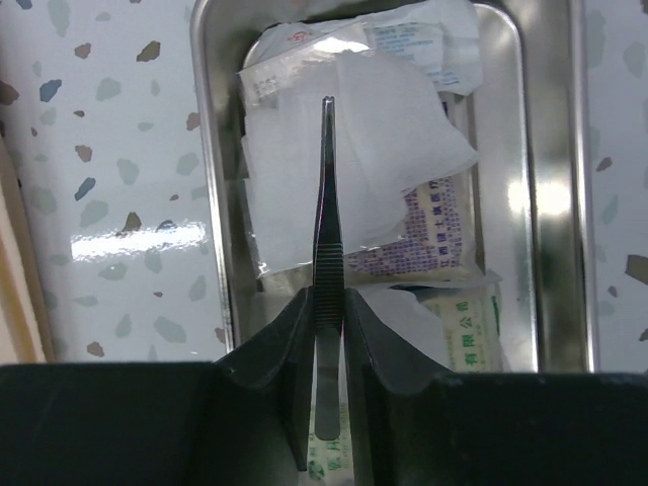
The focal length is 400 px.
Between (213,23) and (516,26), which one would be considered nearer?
(213,23)

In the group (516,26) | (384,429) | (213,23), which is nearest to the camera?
(384,429)

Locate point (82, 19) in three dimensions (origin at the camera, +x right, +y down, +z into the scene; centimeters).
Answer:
(-13.6, -12.5, 21.4)

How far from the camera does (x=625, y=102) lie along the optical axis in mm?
196

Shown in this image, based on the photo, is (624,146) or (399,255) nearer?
(399,255)

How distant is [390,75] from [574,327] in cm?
13.6

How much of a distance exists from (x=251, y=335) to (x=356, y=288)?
5.6 centimetres

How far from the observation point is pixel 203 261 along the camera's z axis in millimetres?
221

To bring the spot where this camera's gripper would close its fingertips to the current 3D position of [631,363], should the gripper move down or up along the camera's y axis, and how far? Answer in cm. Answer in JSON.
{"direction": "down", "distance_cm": 4.2}

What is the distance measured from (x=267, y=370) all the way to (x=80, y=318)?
204 mm

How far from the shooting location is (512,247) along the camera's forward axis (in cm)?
20.5

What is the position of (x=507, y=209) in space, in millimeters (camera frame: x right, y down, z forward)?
(90, -21, 204)

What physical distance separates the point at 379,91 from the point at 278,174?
0.056 m

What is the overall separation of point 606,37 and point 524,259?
0.116 meters

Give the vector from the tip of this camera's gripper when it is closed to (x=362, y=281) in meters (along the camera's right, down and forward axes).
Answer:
(0.015, -0.003, 0.032)

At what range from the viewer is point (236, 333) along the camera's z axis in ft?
0.577

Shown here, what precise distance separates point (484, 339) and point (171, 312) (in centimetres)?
16.5

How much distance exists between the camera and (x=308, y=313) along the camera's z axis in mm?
117

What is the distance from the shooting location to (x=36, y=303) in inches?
8.64

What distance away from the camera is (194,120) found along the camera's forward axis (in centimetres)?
21.4

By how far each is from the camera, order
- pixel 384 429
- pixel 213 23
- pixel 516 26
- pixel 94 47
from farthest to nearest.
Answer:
pixel 94 47, pixel 516 26, pixel 213 23, pixel 384 429

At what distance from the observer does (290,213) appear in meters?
0.175

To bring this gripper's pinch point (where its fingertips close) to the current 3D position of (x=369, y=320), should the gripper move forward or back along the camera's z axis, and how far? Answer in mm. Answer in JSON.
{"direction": "back", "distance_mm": 42}

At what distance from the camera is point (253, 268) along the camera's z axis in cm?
18.7

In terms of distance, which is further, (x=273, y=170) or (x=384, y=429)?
(x=273, y=170)

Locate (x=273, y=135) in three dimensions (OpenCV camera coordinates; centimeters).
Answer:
(-2.6, -5.0, 17.5)

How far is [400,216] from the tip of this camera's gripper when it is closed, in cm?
5.2
